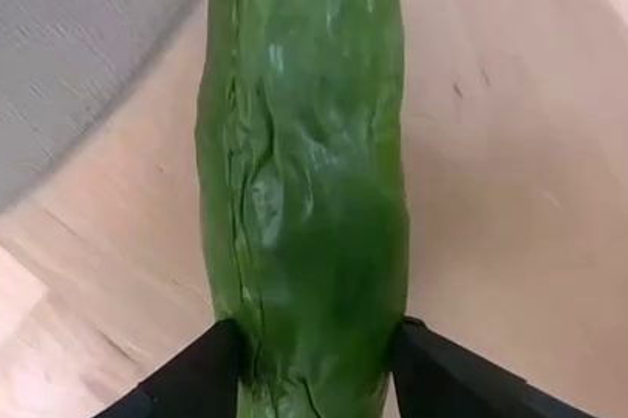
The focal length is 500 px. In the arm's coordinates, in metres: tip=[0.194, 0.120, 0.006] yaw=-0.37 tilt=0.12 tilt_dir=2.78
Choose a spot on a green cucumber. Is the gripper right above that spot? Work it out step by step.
Green cucumber: pixel (308, 208)
Going straight down, the gripper lands at: (328, 336)
Offset right in the image ≈ -0.004 m
Offset up in the image ≈ 0.033 m
Image right, in the arm's axes = (cos(yaw), sin(yaw)) = (cos(-0.37), sin(-0.37)) = (0.932, -0.362)
Image up, in the arm's axes = (-sin(yaw), cos(yaw)) = (0.362, 0.932)
Move = offset right · image right + offset up · image up = -0.004 · (0.932, -0.362) + 0.033 · (0.362, 0.932) = (0.008, 0.032) m
New position = tip + move = (0.194, 0.120) + (0.008, 0.032) = (0.202, 0.152) m
Distance to move = √(0.008² + 0.032²) = 0.033 m
Lined up (within 0.02 m)? 0.033 ≥ 0.02, so no
